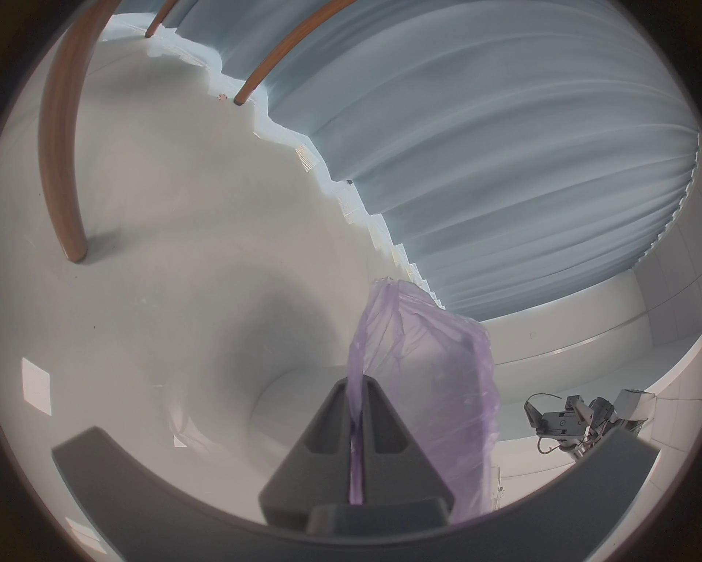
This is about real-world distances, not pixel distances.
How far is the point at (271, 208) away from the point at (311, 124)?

A string stretched from the point at (271, 208) to the point at (311, 124) would measure 284 millimetres.

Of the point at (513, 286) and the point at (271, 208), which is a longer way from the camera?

When the point at (513, 286) and the point at (271, 208) are compared by camera distance, the farther is the point at (513, 286).

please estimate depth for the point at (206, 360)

The point at (206, 360) appears at a camera distance of 169 millimetres.

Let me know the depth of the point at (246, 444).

Seen from the camera, the point at (246, 444) lies at a depth of 165 millimetres.

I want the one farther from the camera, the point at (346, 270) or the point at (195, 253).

Depth comparison of the point at (346, 270) and the point at (195, 253): the farther is the point at (346, 270).

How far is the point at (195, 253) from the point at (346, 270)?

The segment joining the point at (195, 253) and the point at (346, 270) has a length of 332 millimetres.

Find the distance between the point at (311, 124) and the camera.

The depth of the point at (311, 124) is 394 millimetres.

